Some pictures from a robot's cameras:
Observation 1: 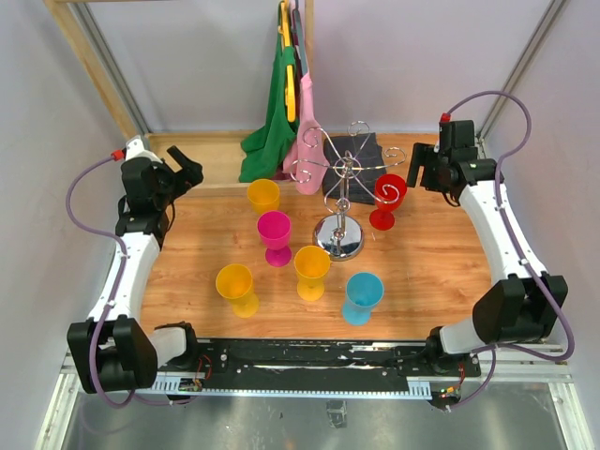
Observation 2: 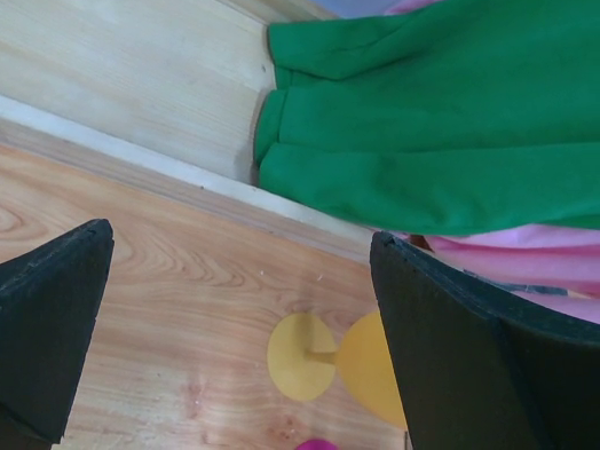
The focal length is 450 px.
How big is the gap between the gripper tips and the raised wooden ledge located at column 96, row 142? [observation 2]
7.8 inches
